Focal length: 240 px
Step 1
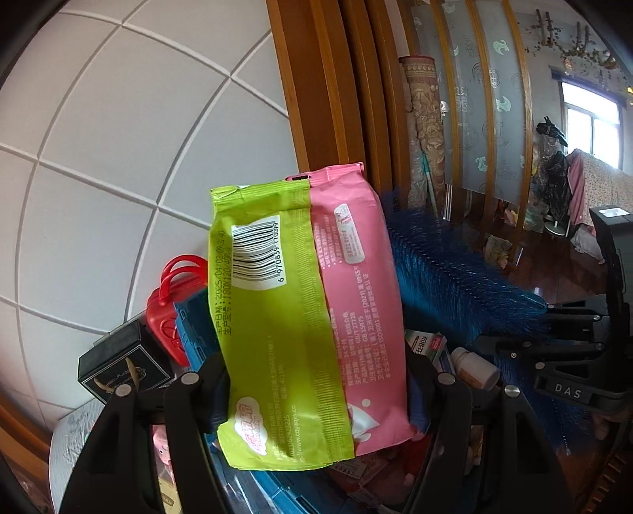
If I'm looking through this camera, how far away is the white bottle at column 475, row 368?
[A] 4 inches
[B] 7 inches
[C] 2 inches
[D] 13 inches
[D]
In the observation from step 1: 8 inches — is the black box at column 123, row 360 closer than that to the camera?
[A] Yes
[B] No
[B]
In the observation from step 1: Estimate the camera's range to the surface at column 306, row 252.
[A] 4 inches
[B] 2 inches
[A]
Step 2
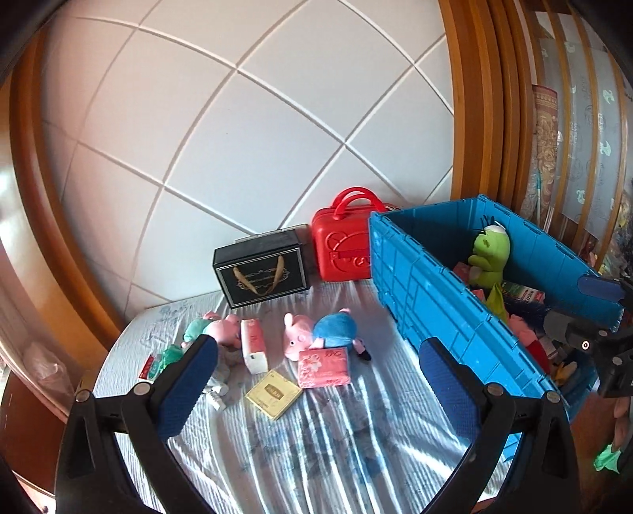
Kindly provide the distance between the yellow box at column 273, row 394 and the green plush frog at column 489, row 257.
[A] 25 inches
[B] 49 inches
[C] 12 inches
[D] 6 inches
[A]
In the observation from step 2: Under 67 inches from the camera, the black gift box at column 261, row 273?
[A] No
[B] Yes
[B]
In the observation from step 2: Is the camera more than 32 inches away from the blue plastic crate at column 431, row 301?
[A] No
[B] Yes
[A]
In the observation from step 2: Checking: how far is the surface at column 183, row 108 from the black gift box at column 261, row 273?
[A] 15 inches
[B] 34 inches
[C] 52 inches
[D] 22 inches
[D]
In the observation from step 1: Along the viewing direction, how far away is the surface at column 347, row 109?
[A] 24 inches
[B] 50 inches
[A]
